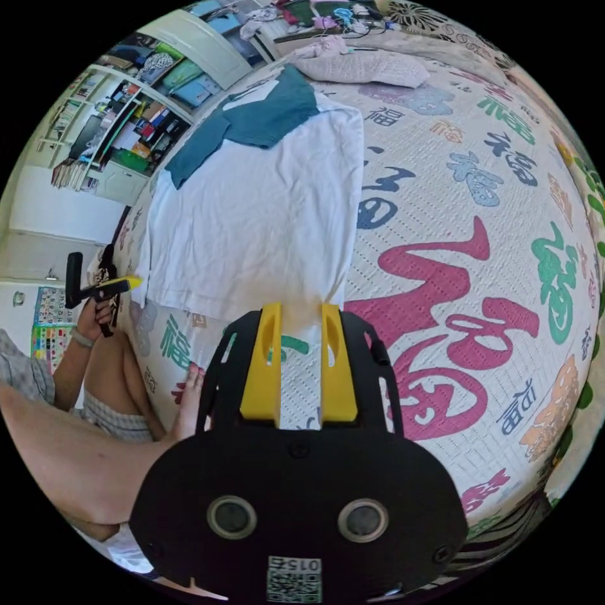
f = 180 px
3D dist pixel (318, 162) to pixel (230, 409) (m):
0.238
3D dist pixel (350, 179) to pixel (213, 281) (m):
0.200
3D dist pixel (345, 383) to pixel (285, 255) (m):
0.143
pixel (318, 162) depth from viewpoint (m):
0.176
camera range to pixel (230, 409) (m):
0.057
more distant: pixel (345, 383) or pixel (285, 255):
pixel (285, 255)
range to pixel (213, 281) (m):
0.219
